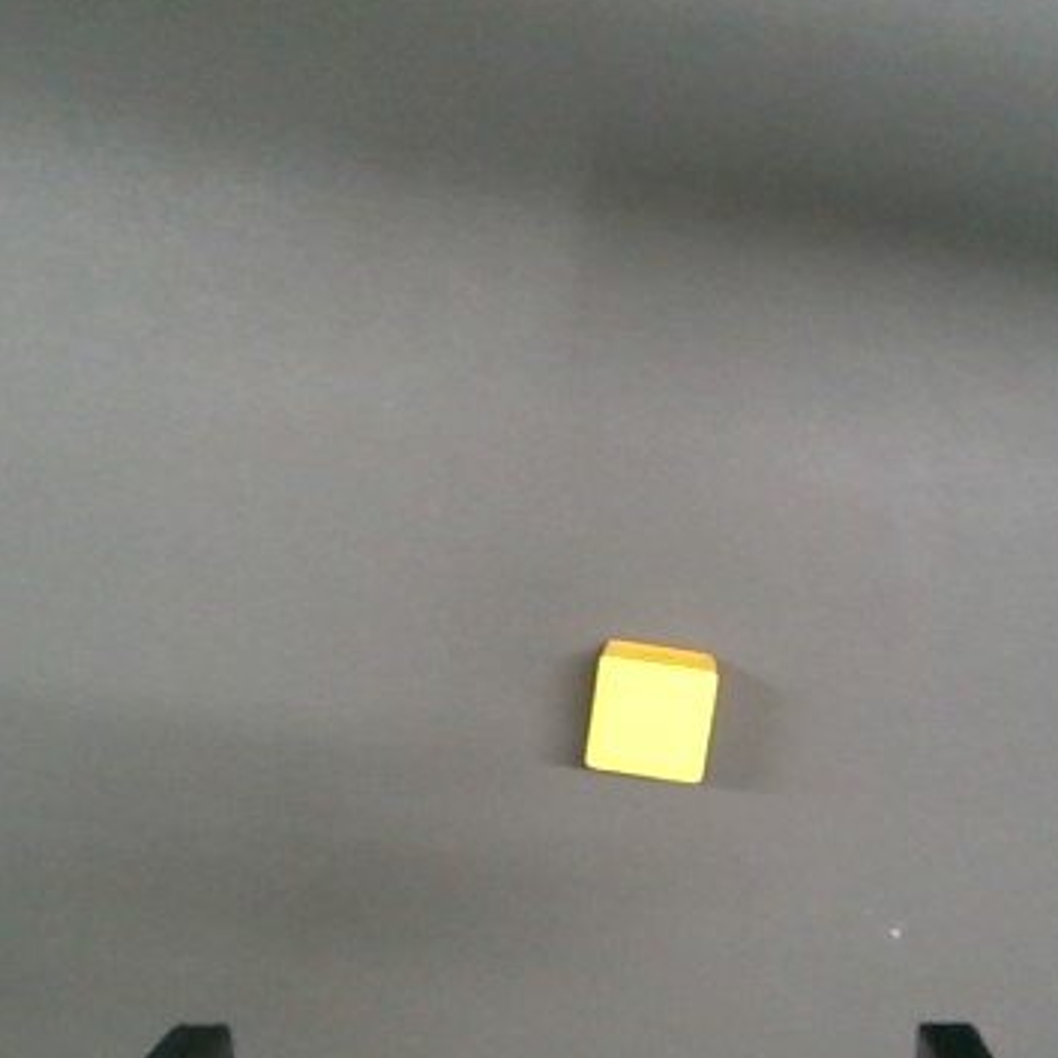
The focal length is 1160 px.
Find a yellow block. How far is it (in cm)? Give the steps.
Location: (651, 726)
Edge pixels: (643, 774), (662, 650)
Size in the image = √((662 - 643)² + (774 - 650)²) = 125 px
Actual size ≈ 5.4 cm
Distance from the camera = focal length · actual size / size in the image = 1160 · 5.4 / 125 = 50.1 cm
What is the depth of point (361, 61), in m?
0.508
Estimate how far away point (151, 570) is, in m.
0.543
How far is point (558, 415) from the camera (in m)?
0.528
